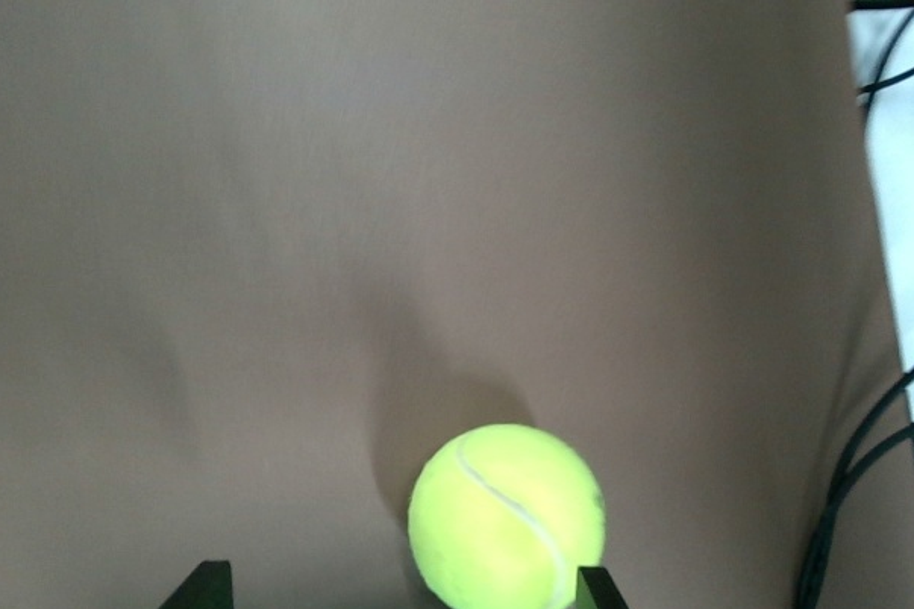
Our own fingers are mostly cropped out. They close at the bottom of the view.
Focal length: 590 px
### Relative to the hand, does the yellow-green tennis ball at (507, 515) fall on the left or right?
I'm going with right.

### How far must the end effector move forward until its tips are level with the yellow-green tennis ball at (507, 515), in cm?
I'd say 1.5 centimetres.

